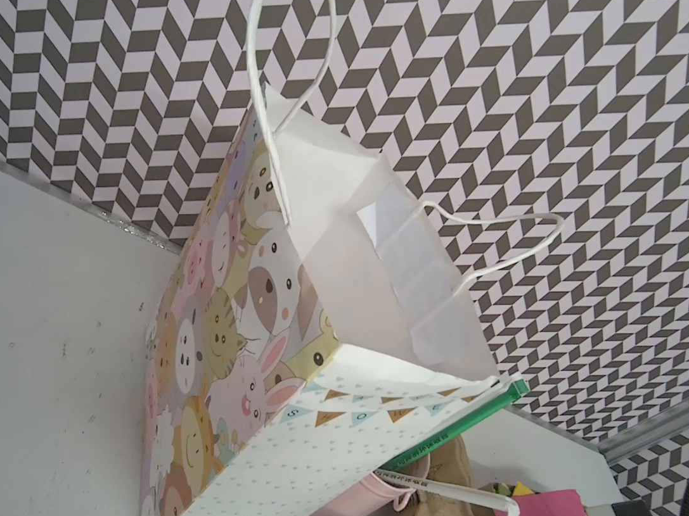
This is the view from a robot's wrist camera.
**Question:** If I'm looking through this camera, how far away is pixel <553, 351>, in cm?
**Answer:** The distance from the camera to pixel <553, 351> is 72.6 cm.

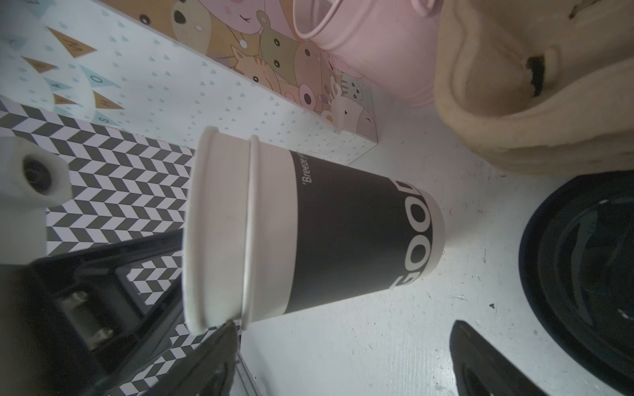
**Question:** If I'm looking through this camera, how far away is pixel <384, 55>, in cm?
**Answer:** The distance from the camera to pixel <384, 55> is 15.1 cm.

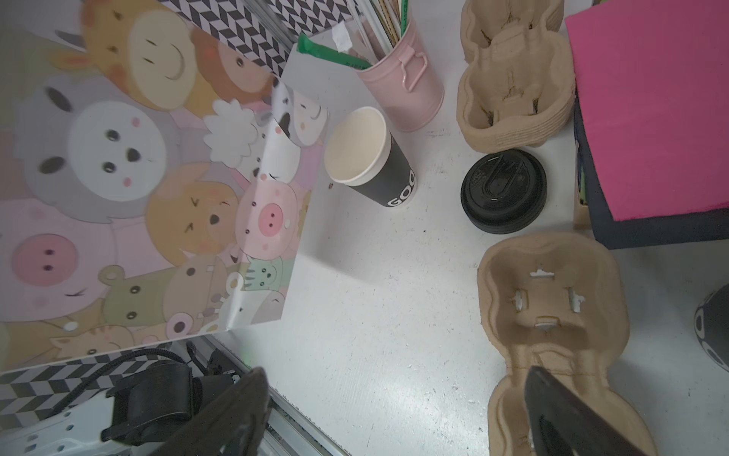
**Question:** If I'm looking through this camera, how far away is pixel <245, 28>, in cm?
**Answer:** The distance from the camera to pixel <245, 28> is 67.5 cm.

